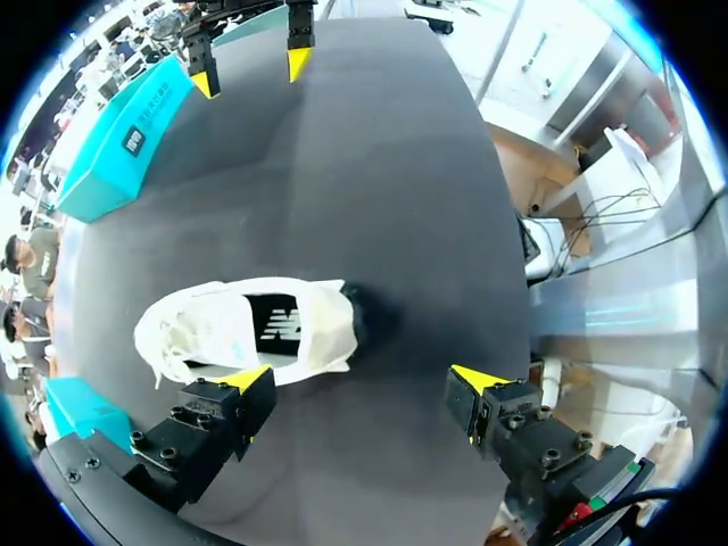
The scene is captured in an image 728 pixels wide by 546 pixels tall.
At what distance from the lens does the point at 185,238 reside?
27.5 centimetres

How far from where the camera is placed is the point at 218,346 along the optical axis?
177 mm

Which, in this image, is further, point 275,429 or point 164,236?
point 164,236

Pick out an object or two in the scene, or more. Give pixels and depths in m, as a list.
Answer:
- shoe (245, 330): 0.177 m

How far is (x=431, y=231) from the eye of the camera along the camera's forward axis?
0.271 metres

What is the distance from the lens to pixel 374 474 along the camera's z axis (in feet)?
0.718

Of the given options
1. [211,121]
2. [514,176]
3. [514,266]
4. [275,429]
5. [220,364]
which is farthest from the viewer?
[514,176]

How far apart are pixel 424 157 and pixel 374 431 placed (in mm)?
348

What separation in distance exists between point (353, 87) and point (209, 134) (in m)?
0.269

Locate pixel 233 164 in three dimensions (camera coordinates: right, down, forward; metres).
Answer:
(-0.193, -0.171, 0.295)

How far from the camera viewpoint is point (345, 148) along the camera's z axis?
294mm

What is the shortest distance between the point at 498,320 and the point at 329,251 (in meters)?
0.215

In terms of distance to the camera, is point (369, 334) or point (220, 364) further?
point (369, 334)

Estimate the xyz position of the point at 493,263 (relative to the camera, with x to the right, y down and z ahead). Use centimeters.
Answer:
(15.9, -1.8, 26.3)

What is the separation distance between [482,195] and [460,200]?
0.039 meters

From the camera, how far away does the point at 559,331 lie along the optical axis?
1.441 feet

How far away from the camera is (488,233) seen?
0.885 feet

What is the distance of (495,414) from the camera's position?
0.198 ft
